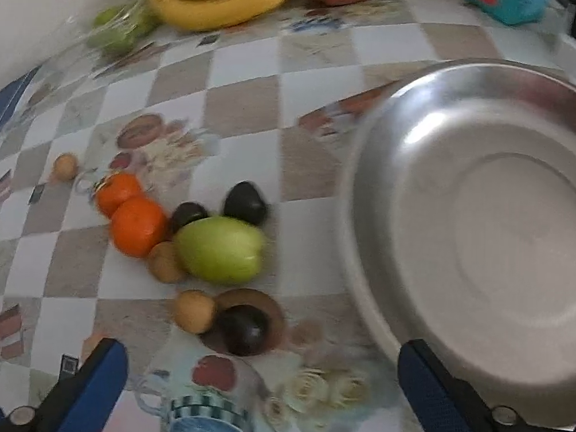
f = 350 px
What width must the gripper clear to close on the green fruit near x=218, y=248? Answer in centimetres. Probably around 3.6 centimetres.
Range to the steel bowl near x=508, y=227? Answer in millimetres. 170 millimetres, roughly.
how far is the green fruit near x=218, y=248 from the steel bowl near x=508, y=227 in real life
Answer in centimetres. About 16.9 centimetres, straight-line.
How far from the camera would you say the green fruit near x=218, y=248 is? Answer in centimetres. About 18.3 centimetres.
